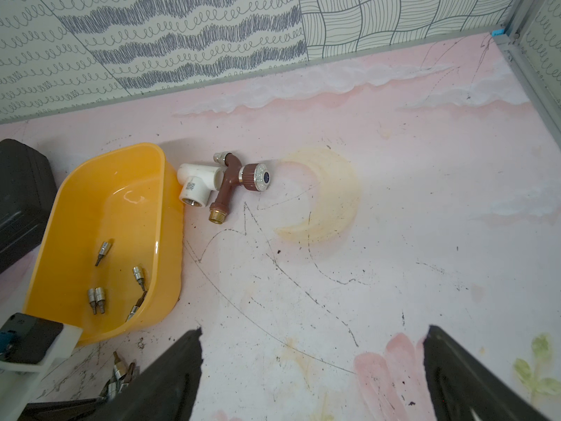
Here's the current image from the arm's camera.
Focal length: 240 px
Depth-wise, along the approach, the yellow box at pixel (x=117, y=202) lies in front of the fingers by 29 cm.
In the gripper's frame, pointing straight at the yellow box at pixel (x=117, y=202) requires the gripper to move down.
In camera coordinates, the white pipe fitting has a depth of 35 cm.
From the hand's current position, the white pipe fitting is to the left.
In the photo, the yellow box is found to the left of the gripper.
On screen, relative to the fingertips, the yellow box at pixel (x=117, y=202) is higher.
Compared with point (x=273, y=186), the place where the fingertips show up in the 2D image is lower.
